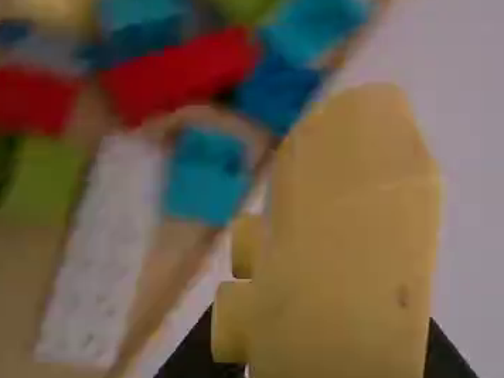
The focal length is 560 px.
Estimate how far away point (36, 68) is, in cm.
23.0
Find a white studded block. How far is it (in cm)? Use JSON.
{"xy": [84, 324], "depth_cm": 22.9}
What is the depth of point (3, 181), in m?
0.224
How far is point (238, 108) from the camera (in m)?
0.268
